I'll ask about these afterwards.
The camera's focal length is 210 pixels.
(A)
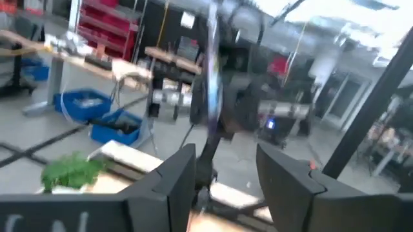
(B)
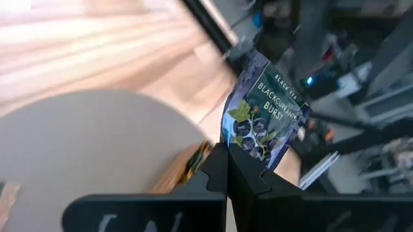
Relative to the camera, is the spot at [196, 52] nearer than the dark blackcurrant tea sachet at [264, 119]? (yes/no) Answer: no
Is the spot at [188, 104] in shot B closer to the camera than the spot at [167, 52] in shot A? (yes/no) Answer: yes
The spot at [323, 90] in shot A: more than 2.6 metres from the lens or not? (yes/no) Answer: yes
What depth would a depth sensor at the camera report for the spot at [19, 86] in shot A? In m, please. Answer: 2.46 metres
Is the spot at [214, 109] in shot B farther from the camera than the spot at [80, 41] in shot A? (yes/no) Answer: no
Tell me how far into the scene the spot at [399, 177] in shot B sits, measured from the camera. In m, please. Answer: 4.29 metres
